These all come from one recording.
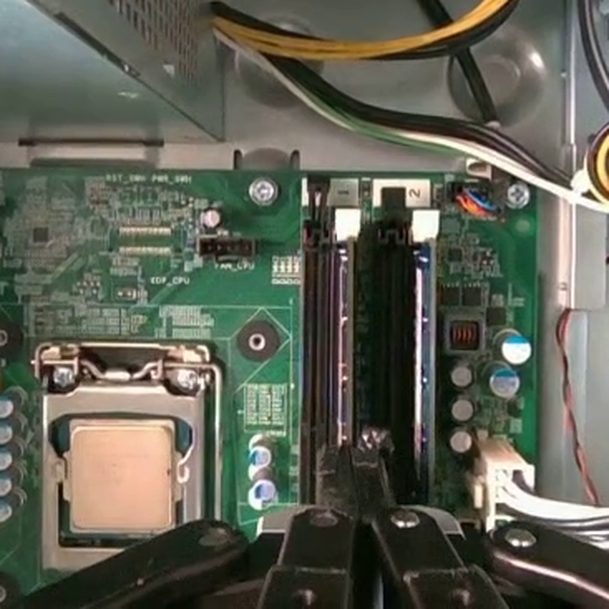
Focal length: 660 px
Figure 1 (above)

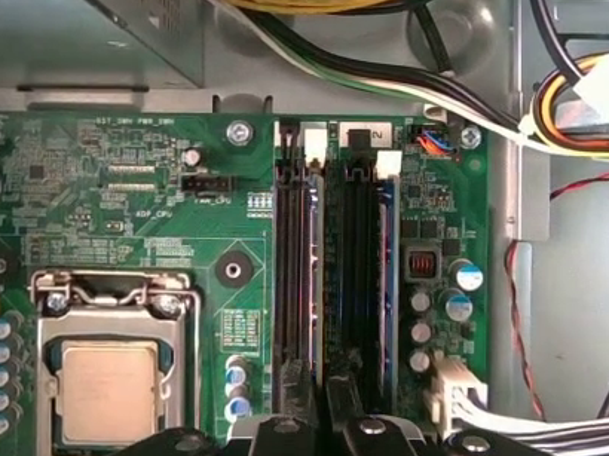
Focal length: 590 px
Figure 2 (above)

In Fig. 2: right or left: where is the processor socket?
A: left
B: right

A

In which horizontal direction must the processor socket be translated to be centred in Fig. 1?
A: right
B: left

A

